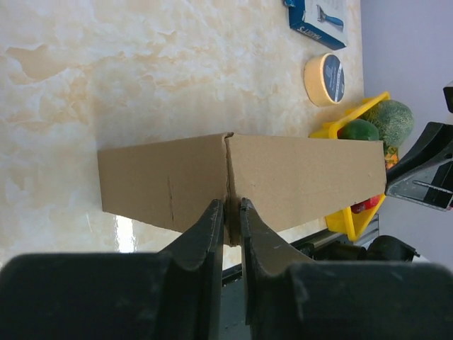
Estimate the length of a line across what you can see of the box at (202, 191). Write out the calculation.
True span ≈ 30.3 cm
Edges: (103, 202), (384, 172)
Span in the image = √((384 − 103)² + (202 − 172)²) = 283 px
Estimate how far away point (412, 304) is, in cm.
3.0
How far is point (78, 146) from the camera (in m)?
0.26
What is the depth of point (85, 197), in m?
0.26
